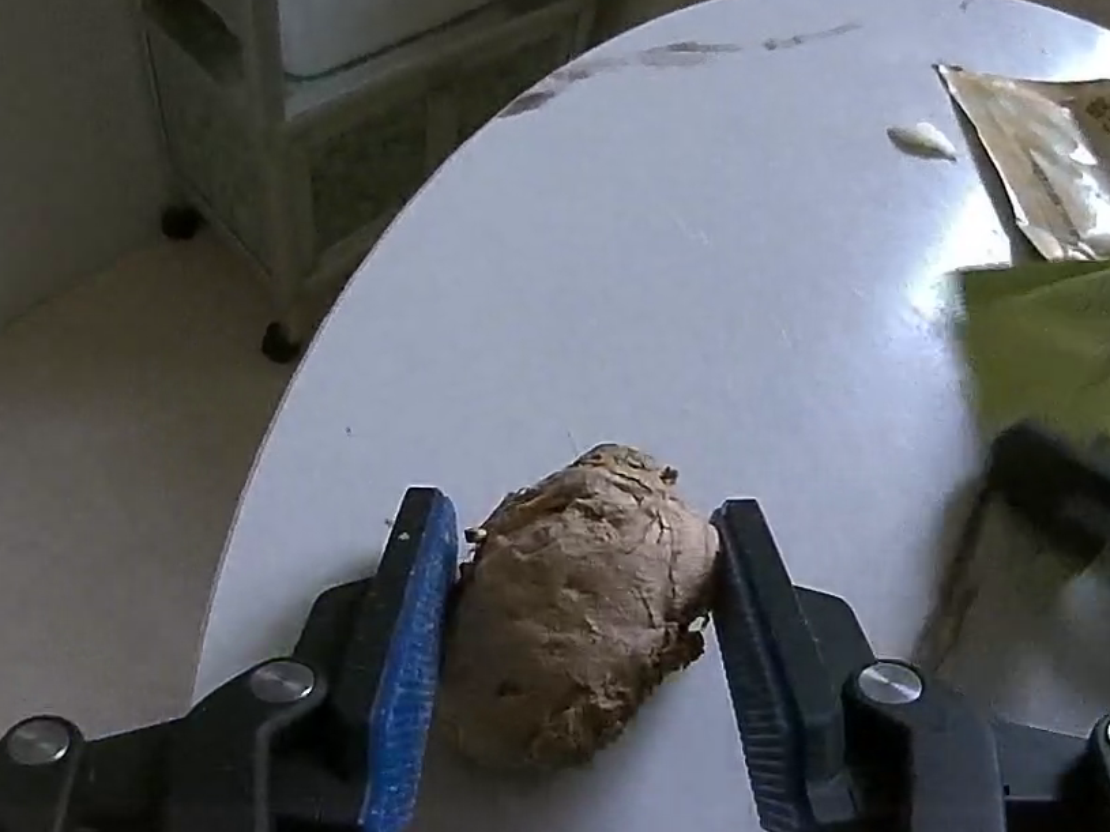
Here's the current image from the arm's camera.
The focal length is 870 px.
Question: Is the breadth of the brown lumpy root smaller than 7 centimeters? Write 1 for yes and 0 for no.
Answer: 1

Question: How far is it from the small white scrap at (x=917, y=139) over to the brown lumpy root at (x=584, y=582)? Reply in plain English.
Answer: I get 18.6 centimeters.

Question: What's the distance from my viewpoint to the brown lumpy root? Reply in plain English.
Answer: 10.7 centimeters from the camera.

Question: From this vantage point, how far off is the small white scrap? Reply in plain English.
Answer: 23.9 centimeters, roughly.

